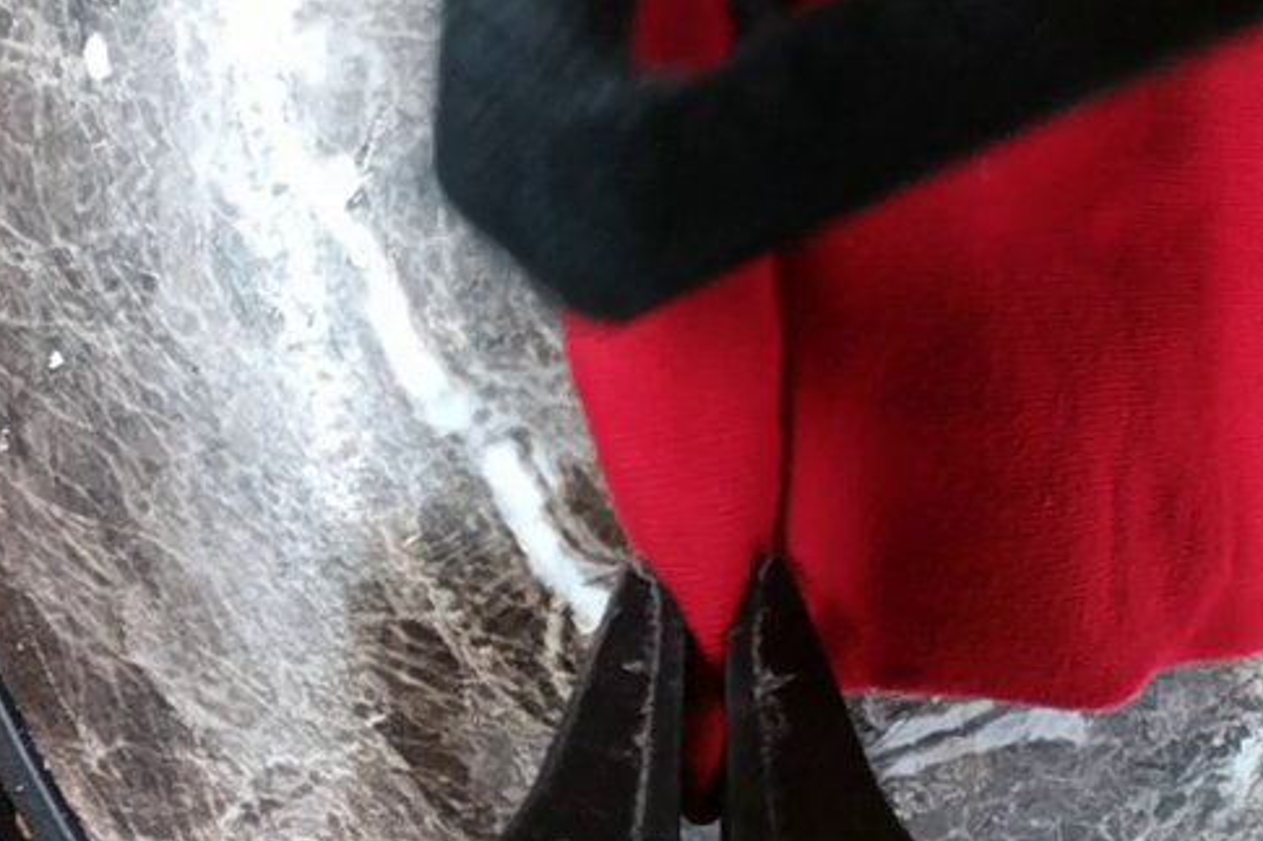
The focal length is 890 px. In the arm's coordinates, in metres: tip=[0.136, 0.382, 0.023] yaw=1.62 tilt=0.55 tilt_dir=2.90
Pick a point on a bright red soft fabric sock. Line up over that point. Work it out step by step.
Bright red soft fabric sock: pixel (1173, 381)
Spot straight below the gripper: (686, 562)
Error right in the image ≈ 0.059 m
Error up in the image ≈ 0.017 m
Image right, in the arm's axes = (cos(yaw), sin(yaw)) = (cos(1.62), sin(1.62)) = (-0.049, 0.999)
Image up, in the arm's axes = (-sin(yaw), cos(yaw)) = (-0.999, -0.049)
Move = error right × image right + error up × image up = 0.059 × (-0.049, 0.999) + 0.017 × (-0.999, -0.049) = (-0.020, 0.058) m
Target = tip + move = (0.136, 0.382) + (-0.020, 0.058) = (0.116, 0.440) m
Distance to move = √((-0.020)² + 0.058²) = 0.061 m
Lined up before moving (within 0.02 m)? 0.061 ≥ 0.02, so no
